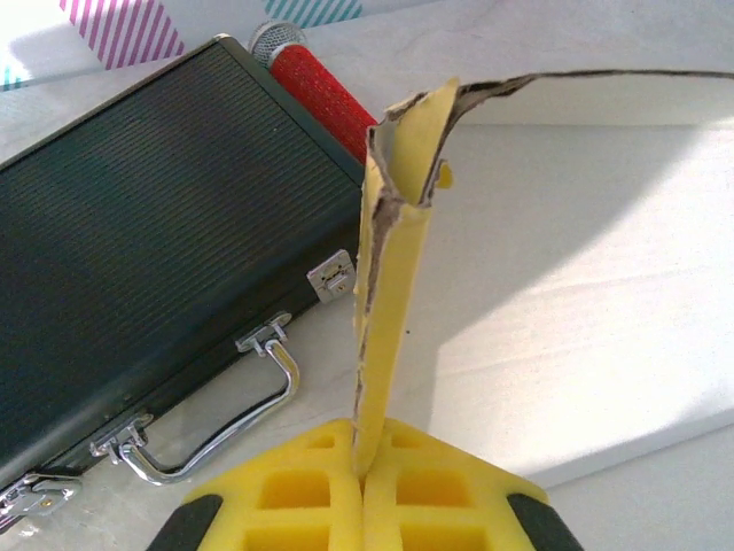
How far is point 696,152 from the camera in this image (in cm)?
28.0

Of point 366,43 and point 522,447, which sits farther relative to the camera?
point 366,43

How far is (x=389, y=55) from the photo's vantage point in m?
0.386

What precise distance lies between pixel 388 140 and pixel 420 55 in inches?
14.01

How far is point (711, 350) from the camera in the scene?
9.28 inches

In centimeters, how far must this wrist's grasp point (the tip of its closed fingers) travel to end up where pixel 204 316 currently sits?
15.9

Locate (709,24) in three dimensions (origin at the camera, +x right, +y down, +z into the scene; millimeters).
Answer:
(270, -195, 346)

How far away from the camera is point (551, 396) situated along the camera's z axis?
23.5 cm

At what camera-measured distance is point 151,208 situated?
263 millimetres

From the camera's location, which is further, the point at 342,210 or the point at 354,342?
the point at 354,342

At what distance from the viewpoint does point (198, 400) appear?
0.275m

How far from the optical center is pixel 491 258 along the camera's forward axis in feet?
0.889

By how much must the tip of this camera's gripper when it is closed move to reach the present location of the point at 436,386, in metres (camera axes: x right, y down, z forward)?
(0.040, 0.024, 0.150)

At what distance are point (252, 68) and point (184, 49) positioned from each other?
0.184 meters

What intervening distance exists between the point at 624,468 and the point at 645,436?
20 mm

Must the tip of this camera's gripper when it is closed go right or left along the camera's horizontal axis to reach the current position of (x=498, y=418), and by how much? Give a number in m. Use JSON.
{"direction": "right", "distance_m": 0.071}

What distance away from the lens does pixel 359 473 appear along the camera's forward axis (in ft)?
0.227

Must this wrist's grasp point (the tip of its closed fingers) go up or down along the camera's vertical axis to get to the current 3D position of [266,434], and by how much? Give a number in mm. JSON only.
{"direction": "down", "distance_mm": 56}

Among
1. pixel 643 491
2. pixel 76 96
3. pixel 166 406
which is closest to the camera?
pixel 643 491

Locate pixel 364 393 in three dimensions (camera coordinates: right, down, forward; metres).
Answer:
(0.001, 0.016, 0.063)

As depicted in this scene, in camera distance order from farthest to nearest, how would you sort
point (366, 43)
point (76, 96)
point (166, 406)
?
point (76, 96) > point (366, 43) > point (166, 406)

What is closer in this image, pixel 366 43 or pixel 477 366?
pixel 477 366

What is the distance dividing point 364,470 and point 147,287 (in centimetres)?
20.6

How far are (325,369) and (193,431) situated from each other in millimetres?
86

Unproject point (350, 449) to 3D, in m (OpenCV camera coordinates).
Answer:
(-0.002, 0.029, 0.076)

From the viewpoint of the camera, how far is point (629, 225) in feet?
0.881

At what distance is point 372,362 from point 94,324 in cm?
22.5
